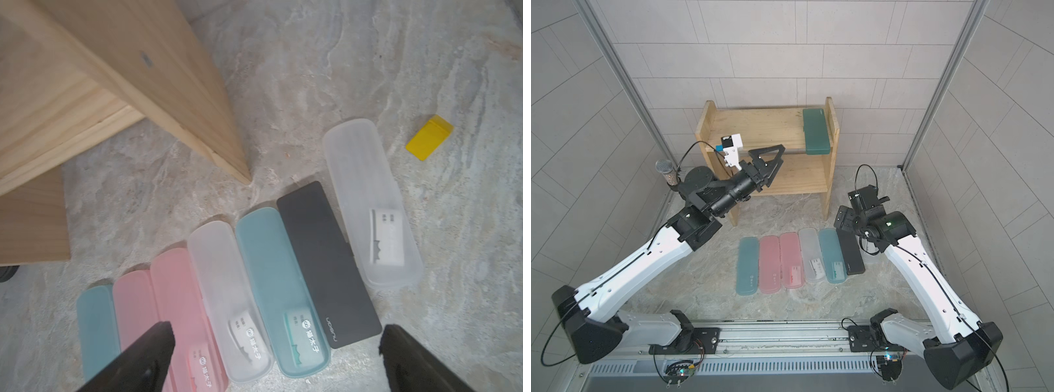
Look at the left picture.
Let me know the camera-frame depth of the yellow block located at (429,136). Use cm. roughly 28.6 cm
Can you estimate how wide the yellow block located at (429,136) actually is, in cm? roughly 3.0 cm
